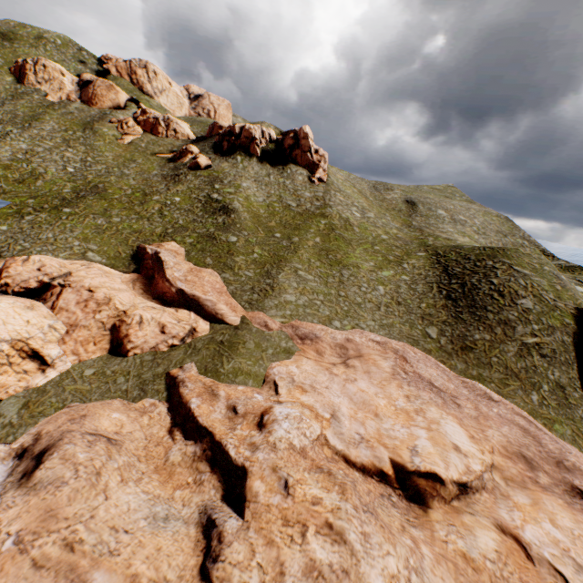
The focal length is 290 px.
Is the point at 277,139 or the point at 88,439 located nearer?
the point at 88,439

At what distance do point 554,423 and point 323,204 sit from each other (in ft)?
133

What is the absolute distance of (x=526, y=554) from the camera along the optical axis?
14.5 m

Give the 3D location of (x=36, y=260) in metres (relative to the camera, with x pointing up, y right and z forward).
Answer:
(2.99, -24.93, 28.55)

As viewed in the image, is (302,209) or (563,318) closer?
(563,318)

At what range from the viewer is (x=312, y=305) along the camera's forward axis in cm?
3100

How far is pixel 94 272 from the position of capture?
1161 inches

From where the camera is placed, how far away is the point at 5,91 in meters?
61.1

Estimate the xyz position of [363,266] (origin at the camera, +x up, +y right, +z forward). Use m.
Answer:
(3.30, 9.53, 38.38)

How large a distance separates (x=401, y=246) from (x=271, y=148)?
34.3 m

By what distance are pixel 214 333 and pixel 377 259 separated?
25.0 metres

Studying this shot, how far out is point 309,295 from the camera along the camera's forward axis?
3216cm

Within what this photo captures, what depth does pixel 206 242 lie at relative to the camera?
38812 millimetres

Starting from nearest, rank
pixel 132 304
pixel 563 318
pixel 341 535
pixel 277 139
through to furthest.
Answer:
pixel 341 535 → pixel 132 304 → pixel 563 318 → pixel 277 139

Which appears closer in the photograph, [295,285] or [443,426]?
[443,426]

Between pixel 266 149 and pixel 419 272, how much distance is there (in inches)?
1585

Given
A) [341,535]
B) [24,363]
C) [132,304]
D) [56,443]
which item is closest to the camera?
[341,535]

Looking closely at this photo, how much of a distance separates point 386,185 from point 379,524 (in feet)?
258

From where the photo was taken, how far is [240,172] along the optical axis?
5438 cm

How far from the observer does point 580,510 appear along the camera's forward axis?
651 inches

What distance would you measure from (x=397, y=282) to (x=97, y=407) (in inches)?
1274

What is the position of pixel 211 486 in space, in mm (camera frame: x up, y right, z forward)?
(-9892, -4035, 14758)

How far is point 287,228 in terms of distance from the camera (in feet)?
144
